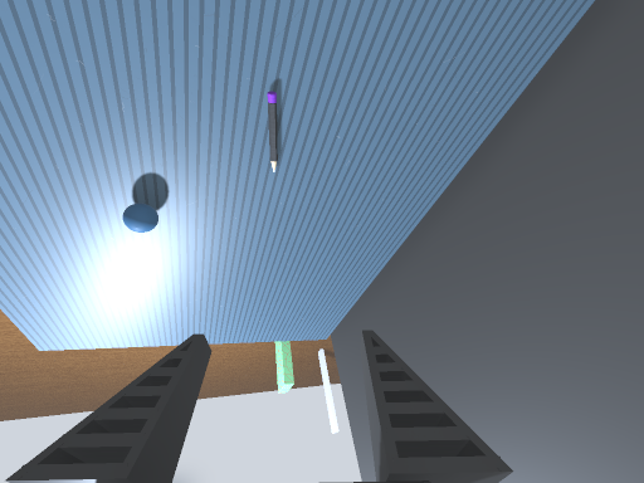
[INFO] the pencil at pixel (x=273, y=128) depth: 32.4 centimeters
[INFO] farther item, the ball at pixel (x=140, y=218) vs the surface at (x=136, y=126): The ball at pixel (x=140, y=218)
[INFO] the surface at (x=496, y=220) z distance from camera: 40.2 centimeters
